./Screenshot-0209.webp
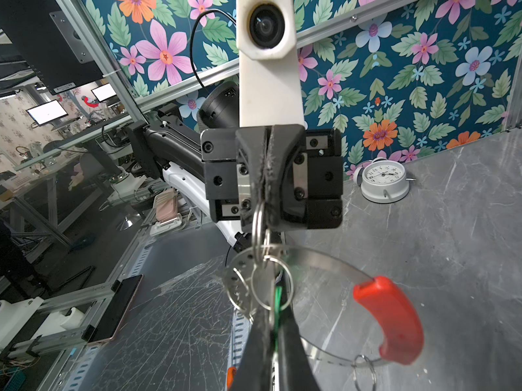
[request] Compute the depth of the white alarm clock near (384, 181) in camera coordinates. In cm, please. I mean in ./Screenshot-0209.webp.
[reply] 54.2
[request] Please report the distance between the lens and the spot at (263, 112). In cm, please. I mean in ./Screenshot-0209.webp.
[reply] 16.0
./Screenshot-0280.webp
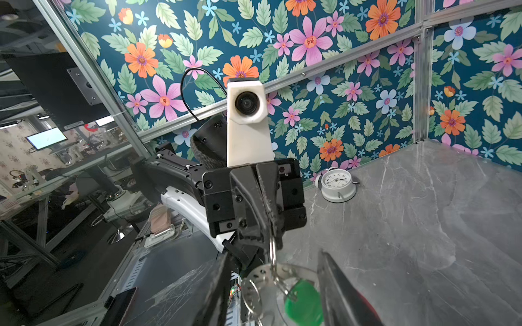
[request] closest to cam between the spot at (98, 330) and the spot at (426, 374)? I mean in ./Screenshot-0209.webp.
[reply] spot at (426, 374)
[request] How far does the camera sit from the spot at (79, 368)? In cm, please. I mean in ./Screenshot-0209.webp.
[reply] 52.2
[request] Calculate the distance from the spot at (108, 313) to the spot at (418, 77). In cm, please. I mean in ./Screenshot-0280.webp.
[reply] 125.7
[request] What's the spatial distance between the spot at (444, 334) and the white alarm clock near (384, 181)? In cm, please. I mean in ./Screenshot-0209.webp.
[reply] 32.2
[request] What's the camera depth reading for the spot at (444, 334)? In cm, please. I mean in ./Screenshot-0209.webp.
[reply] 32.0
